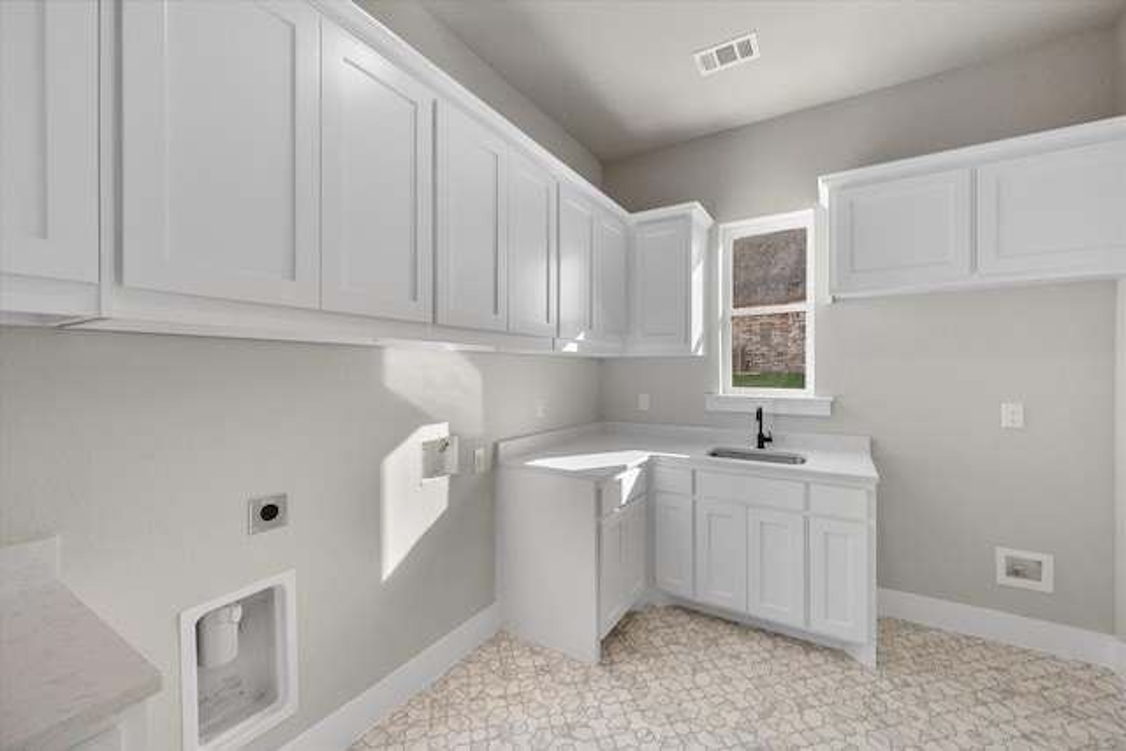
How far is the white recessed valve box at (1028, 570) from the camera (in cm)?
230.5
